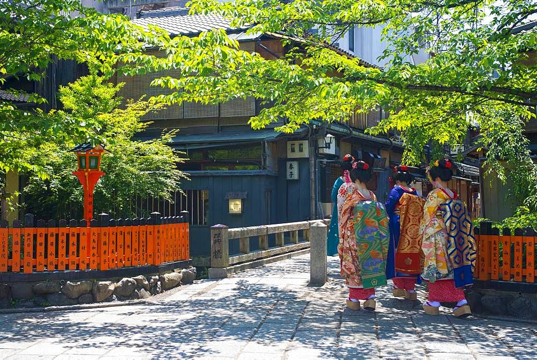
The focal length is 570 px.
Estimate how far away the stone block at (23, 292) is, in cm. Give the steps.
Edge pixels: (10, 291), (32, 291)
True size ≈ 37.2 cm
Apparent size = 32 - 10 = 22 px
Depth = focal length * true size / apparent size = 570 * 37.2 / 22 = 963.8 cm
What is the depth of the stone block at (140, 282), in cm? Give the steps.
Edge pixels: (138, 275), (148, 290)
True size ≈ 31.7 cm
Apparent size = sqrt((148 - 138)^2 + (290 - 275)^2) = 18 px
Depth = focal length * true size / apparent size = 570 * 31.7 / 18 = 1003.8 cm
